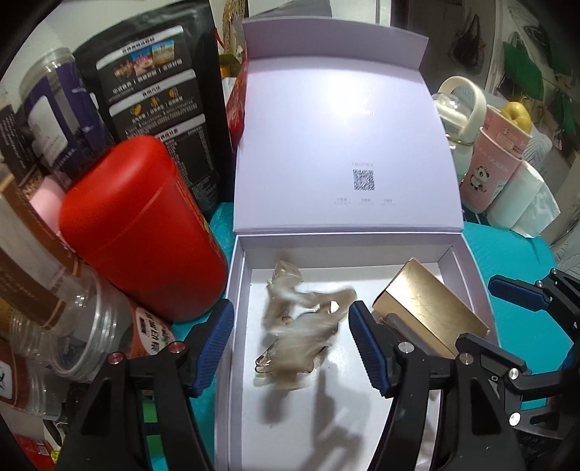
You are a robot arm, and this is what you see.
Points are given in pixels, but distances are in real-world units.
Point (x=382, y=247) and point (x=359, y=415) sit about 6 in from each other.
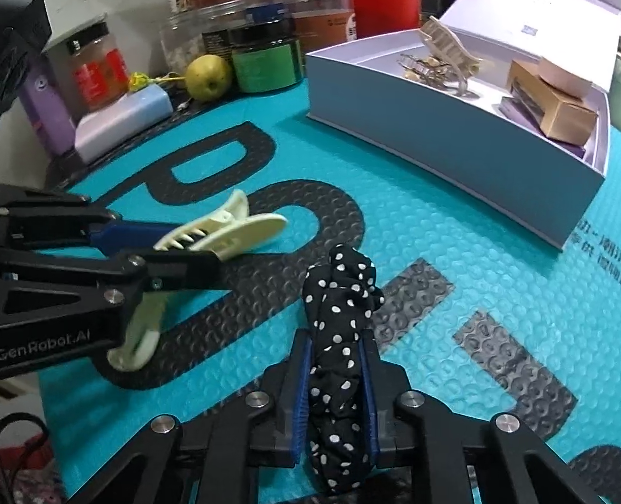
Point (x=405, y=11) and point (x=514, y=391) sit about 15 in from each other.
